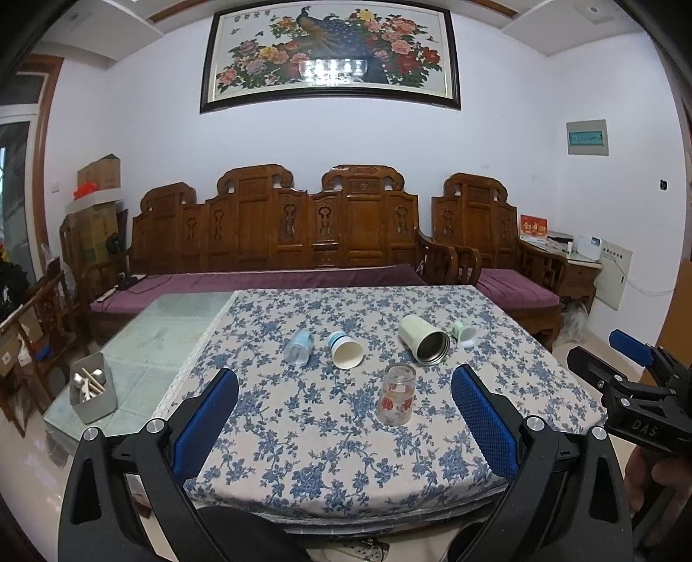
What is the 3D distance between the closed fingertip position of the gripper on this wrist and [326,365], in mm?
494

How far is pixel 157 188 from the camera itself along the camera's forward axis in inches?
59.39

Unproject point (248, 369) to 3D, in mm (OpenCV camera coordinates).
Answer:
(-226, 177, 576)

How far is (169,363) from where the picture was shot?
0.57 m

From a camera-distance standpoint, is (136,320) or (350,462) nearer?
(350,462)

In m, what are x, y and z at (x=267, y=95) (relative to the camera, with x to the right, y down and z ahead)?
(-0.520, -1.325, 1.361)

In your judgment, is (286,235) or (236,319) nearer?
(236,319)

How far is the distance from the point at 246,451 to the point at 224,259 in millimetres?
1503

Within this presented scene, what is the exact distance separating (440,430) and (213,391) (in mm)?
444

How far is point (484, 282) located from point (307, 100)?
62.39 inches

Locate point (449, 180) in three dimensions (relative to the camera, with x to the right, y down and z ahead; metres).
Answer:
(0.704, -0.768, 1.599)

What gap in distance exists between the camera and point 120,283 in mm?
1358

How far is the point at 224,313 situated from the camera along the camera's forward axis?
82.9cm

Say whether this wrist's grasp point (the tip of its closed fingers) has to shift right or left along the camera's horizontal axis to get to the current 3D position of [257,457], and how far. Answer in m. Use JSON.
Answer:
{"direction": "left", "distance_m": 0.145}

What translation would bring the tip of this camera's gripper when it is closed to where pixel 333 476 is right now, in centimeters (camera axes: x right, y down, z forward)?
(-1.9, 24.4, 20.5)

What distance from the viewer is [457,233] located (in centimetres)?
167.1

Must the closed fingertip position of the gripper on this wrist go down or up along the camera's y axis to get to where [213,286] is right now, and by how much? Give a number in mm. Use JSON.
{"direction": "up", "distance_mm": 73}

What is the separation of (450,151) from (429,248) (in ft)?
2.60

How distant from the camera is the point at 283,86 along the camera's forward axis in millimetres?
1342

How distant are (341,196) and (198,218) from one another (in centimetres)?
99.5

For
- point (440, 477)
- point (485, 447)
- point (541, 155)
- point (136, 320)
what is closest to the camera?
point (485, 447)

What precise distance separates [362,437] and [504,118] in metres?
2.23

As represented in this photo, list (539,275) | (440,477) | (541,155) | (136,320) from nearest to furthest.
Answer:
(440,477) → (136,320) → (539,275) → (541,155)

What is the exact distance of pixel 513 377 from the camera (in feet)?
1.72

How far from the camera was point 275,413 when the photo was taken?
0.46m

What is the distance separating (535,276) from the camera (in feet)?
4.76

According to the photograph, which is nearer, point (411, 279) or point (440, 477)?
point (440, 477)
